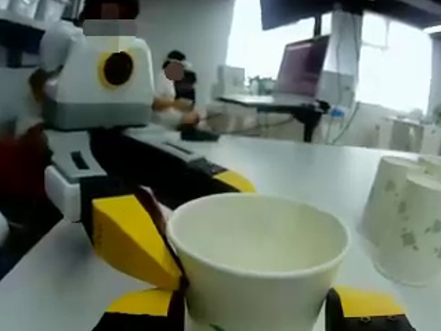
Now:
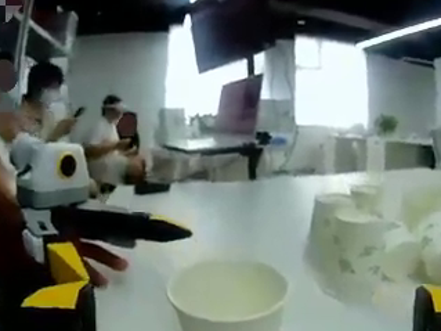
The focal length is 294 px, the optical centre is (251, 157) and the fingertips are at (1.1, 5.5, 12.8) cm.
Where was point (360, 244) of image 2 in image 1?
[429, 216]
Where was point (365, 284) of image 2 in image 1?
[425, 268]
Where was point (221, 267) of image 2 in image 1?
[275, 204]
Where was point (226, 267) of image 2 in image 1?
[280, 205]
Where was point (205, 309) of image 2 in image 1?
[233, 261]
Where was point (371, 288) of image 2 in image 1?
[430, 274]
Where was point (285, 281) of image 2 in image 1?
[345, 234]
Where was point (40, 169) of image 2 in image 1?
[75, 70]
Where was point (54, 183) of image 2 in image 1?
[94, 92]
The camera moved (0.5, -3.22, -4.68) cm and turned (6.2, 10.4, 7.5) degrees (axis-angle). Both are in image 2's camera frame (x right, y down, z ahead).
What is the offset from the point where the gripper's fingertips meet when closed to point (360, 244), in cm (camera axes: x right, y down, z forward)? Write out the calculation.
In image 1: (429, 216)
Lens distortion: too large to triangulate
Estimated depth ≈ 26.2 cm
Right of the camera ≈ 10.6 cm
Down from the camera ≈ 8.4 cm
Offset = (right, down, depth) - fingertips = (10.6, 8.4, 26.2) - (1.1, 5.5, 12.8) = (9.5, 2.9, 13.4) cm
Would closing now pinch that exact spot? no
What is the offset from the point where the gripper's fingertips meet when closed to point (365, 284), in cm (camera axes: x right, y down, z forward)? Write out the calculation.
In image 1: (425, 268)
Lens distortion: too large to triangulate
Estimated depth ≈ 26.2 cm
Right of the camera ≈ 11.6 cm
Down from the camera ≈ 12.9 cm
Offset = (right, down, depth) - fingertips = (11.6, 12.9, 26.2) - (1.1, 5.5, 12.8) = (10.5, 7.4, 13.4) cm
Would closing now pinch that exact spot? no
